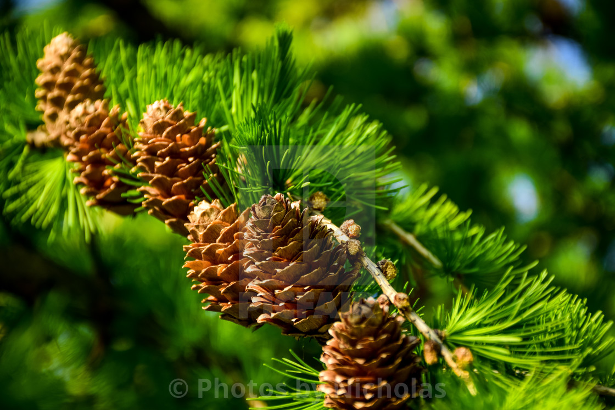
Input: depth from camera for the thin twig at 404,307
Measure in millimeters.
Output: 116 mm
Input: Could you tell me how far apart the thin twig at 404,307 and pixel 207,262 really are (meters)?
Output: 0.043 m
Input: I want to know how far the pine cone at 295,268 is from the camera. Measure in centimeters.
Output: 11.9 cm
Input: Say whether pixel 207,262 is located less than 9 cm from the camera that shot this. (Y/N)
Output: N
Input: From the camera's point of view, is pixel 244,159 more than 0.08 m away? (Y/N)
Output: Y
